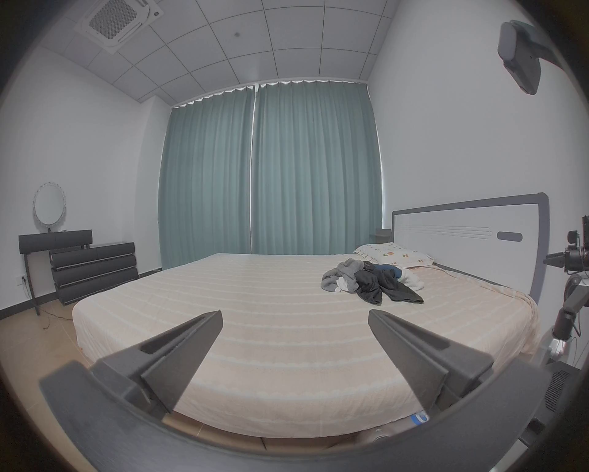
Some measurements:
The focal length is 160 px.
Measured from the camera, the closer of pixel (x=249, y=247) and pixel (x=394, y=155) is pixel (x=394, y=155).
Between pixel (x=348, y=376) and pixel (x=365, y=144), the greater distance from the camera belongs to pixel (x=365, y=144).
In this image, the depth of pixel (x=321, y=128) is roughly 1.85 metres.
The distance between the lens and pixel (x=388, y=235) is 1.65 metres.
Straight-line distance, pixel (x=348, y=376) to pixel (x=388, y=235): 1.72 metres.
